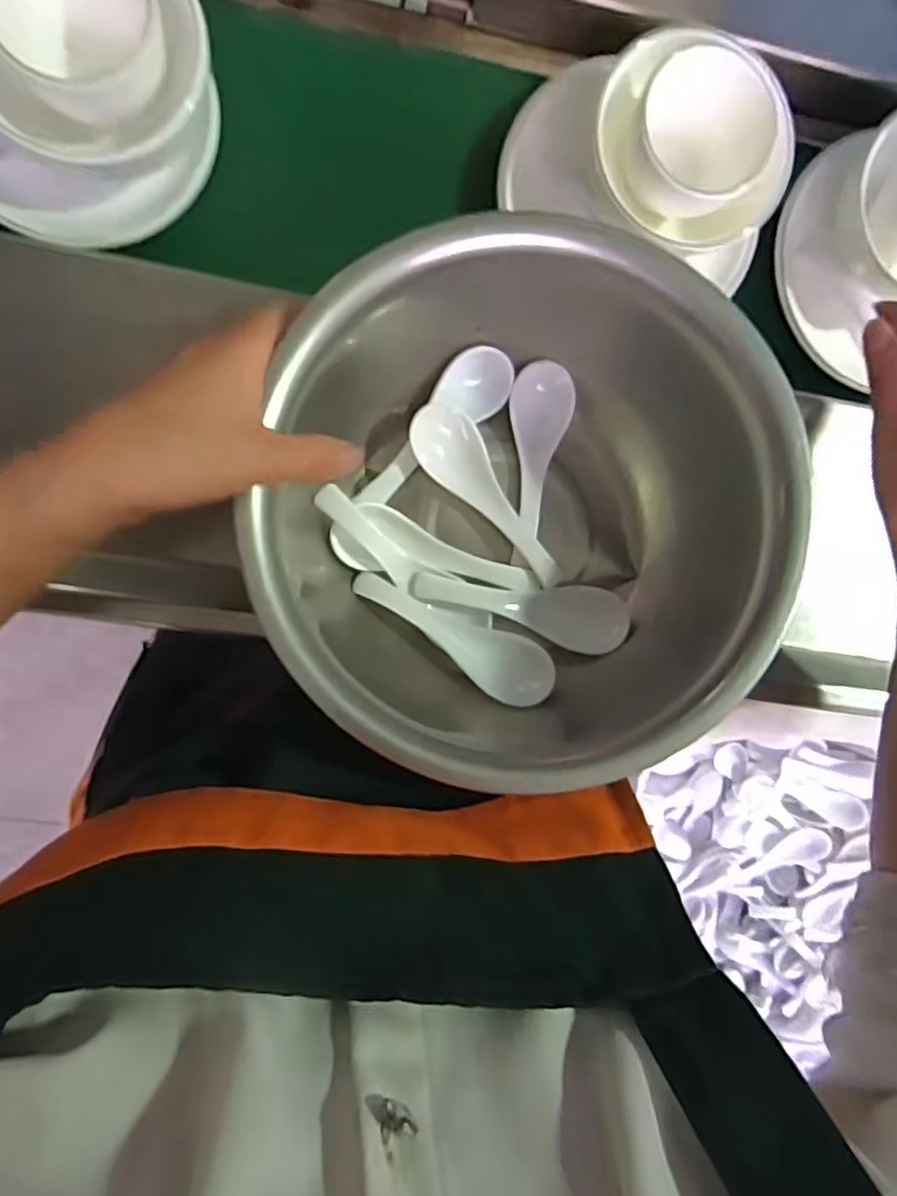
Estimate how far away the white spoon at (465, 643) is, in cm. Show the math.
Edges: (354, 593), (555, 677)
Physical size parallel to the image plane ≈ 11.8 cm
Apparent size = √((555 − 354)² + (677 − 593)²) = 218 px
Focal length ≈ 670 px
Distance = focal length × physical size / apparent size = 670 × 11.8 / 218 = 36.3 cm
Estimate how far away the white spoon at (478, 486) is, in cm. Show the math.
Edges: (437, 404), (542, 586)
Physical size parallel to the image plane ≈ 11.5 cm
Apparent size = √((542 − 437)² + (586 − 404)²) = 210 px
Distance = focal length × physical size / apparent size = 670 × 11.5 / 210 = 36.7 cm
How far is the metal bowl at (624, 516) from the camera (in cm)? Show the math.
Edges: (522, 215), (522, 793)
Physical size parallel to the image plane ≈ 28.9 cm
Apparent size = 793 − 215 = 578 px
Distance = focal length × physical size / apparent size = 670 × 28.9 / 578 = 33.5 cm
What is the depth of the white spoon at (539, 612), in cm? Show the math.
Edges: (417, 571), (625, 640)
Physical size parallel to the image plane ≈ 12.0 cm
Apparent size = √((625 − 417)² + (640 − 571)²) = 219 px
Distance = focal length × physical size / apparent size = 670 × 12.0 / 219 = 36.7 cm
